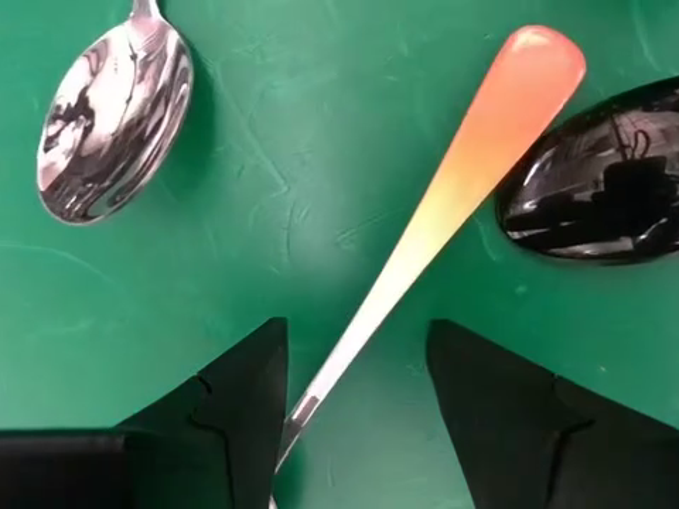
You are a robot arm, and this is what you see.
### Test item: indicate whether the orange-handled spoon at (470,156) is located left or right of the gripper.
right

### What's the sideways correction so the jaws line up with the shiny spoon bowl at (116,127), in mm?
left 51

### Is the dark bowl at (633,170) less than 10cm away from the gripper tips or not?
yep

